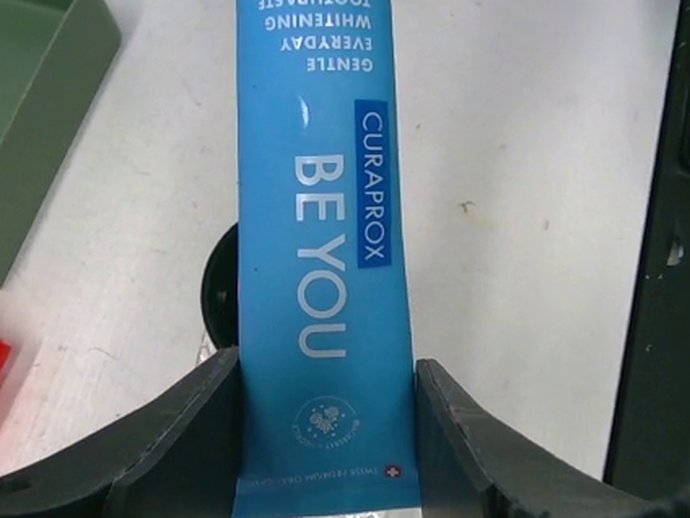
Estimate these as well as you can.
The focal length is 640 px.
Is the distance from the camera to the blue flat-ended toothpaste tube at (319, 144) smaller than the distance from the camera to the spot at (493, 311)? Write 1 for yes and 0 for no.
1
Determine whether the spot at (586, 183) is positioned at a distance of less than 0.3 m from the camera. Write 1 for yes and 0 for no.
0
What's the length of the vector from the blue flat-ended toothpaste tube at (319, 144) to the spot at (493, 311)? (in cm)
26.8 cm
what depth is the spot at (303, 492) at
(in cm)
I'd estimate 12.7 cm.
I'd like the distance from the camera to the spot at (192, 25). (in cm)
44.1 cm, roughly.
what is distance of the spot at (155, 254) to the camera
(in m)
Approximately 0.388 m.
